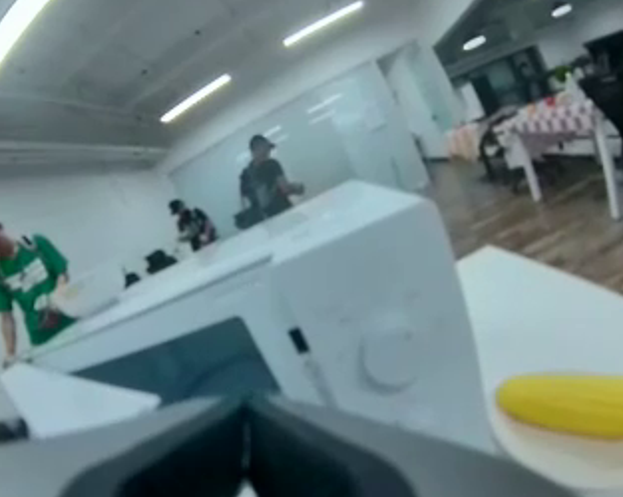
**Question:** camera to the point at 345,28 distance pls
Report lengths in cm. Number only.
**Answer:** 448

**Question:** The green shirt at 18,279 is how far from the camera (cm)? Number only.
**Answer:** 112

**Question:** Let me know the depth of the point at 399,412. Report lengths in cm. Number only.
**Answer:** 19

**Question:** Estimate, in the real 3D scene, the distance from the point at 182,38 to the green shirt at 18,279. Report lengths in cm. Number only.
**Answer:** 428

**Question:** From where the camera is, is the point at 20,150 the more distant one compared to the point at 182,38?
**Answer:** No

**Question:** camera to the point at 70,52 distance pls
Report lengths in cm. Number only.
**Answer:** 248

**Question:** Could you check which is nearer to the camera, the point at 138,225 or the point at 196,0?
**Answer:** point at 196,0

